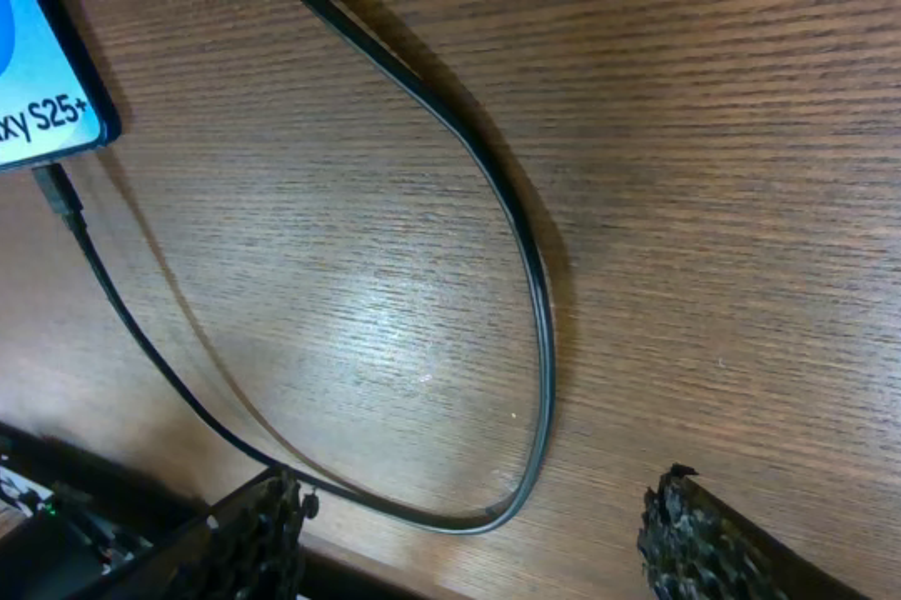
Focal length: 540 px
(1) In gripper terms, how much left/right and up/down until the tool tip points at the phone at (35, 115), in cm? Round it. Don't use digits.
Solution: Left: sixteen centimetres and up: five centimetres
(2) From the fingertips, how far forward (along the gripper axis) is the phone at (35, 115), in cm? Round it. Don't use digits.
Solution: Thirteen centimetres
